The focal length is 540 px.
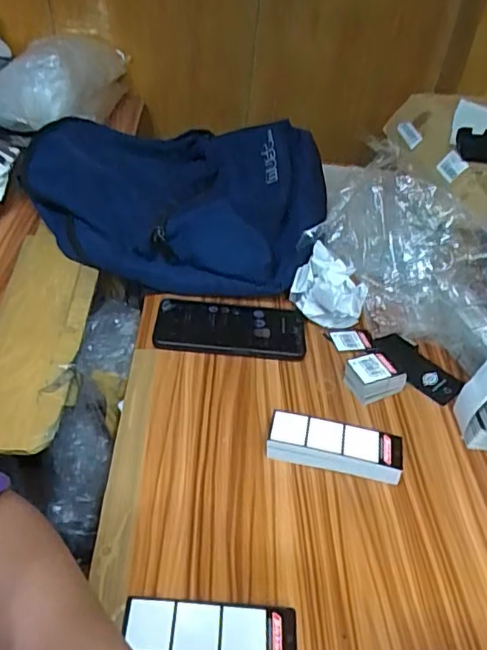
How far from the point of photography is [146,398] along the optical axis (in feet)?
1.765

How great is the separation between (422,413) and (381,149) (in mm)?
304

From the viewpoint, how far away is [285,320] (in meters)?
0.648

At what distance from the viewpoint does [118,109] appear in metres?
1.172

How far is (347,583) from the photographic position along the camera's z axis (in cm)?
42.1

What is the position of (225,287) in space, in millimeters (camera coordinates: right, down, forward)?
(-23, -46, 655)

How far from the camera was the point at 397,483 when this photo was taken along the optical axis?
49.3 centimetres

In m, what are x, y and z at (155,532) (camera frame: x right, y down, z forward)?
(-0.072, 0.169, 0.435)

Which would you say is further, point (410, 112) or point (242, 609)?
point (410, 112)

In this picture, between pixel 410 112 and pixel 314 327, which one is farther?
pixel 410 112

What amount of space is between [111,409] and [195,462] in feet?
0.571

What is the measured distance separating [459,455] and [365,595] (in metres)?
0.179

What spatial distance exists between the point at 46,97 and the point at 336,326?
0.657 metres

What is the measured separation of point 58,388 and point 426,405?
379 millimetres

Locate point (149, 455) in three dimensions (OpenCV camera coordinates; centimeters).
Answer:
(-8.7, 12.1, 49.6)

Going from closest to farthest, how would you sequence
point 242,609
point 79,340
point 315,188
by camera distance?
point 242,609
point 79,340
point 315,188

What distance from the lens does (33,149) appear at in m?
0.829

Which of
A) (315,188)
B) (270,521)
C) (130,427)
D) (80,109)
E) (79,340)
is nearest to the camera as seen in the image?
(270,521)

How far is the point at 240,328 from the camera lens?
0.622 meters

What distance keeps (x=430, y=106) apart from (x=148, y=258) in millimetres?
517

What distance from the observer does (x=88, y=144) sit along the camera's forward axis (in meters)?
0.795

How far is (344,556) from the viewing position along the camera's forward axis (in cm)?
44.0

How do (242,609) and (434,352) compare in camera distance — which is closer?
(242,609)
